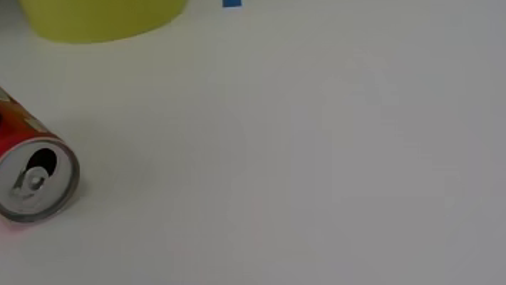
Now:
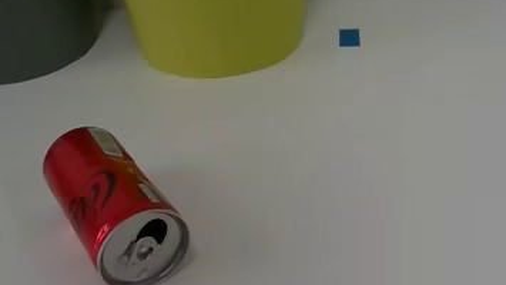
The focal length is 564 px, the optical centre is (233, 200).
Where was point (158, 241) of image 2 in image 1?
[49, 172]
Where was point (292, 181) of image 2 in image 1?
[180, 120]
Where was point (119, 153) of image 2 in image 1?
[5, 98]
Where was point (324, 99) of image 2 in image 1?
[208, 51]
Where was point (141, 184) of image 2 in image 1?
[27, 119]
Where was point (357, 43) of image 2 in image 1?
[239, 4]
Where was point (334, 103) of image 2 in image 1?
[217, 54]
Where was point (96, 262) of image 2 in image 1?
out of view
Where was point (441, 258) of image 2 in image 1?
[315, 168]
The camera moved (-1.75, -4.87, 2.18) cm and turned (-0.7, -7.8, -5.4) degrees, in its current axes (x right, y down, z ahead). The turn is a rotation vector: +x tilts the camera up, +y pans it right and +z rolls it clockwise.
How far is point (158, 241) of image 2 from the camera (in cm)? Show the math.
Match in image 1: (49, 172)
Lens distortion: small
Without the rotation = (49, 172) rotated by (0.7, 7.8, 5.4) degrees = (134, 153)
Shift in y = 153 - 241 = -88 px
Pixels from centre = 153 - 200 = -47 px
Depth = (focal length * move down - pixels from centre * move ahead) / shift = (564 * (-4.87) - (-47) * 2.18) / (-88) = (-2746.68 - (-102.46)) / (-88) = -2644.22 / (-88) = 30.0 cm
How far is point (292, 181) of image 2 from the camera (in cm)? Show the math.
Match in image 1: (180, 120)
Lens distortion: small
Without the rotation = (180, 120) rotated by (0.7, 7.8, 5.4) degrees = (265, 112)
Shift in y = 112 - 181 = -69 px
Pixels from centre = 112 - 200 = -88 px
Depth = (focal length * move down - pixels from centre * move ahead) / shift = (564 * (-4.87) - (-88) * 2.18) / (-69) = (-2746.68 - (-191.84)) / (-69) = -2554.84 / (-69) = 37.0 cm
